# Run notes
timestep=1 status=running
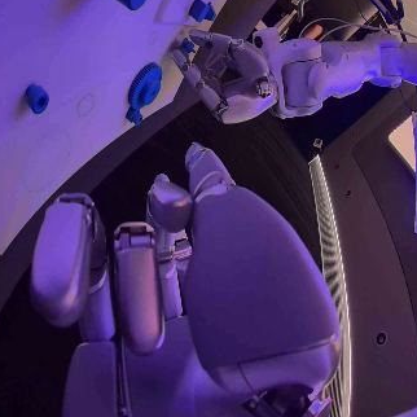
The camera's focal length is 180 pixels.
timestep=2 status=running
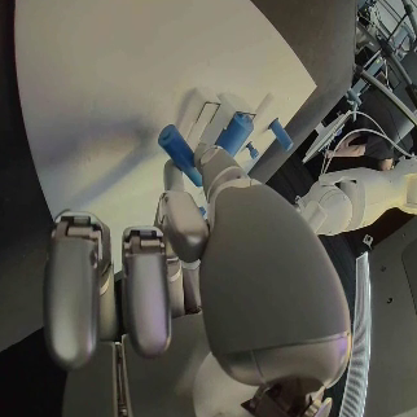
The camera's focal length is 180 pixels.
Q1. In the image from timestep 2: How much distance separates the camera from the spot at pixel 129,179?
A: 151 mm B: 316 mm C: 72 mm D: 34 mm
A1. A

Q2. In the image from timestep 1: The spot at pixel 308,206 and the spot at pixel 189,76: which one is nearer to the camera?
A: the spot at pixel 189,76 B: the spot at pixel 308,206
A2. A

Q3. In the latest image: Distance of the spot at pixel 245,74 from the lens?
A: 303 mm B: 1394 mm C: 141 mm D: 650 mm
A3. C

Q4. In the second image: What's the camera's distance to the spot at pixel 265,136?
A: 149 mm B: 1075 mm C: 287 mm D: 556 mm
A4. C

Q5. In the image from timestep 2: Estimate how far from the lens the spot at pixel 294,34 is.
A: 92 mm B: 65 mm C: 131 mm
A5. C

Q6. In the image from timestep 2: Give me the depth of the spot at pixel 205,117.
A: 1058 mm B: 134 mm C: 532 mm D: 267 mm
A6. B

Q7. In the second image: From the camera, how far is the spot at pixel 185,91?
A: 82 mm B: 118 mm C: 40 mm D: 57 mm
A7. B

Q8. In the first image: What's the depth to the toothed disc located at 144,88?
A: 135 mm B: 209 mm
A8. B

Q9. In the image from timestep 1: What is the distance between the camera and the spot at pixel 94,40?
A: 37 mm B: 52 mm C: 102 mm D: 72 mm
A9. C

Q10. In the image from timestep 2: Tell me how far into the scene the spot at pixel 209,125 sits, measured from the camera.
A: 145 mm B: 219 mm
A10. A

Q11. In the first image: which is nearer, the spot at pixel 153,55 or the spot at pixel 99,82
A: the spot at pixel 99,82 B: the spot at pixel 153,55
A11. A

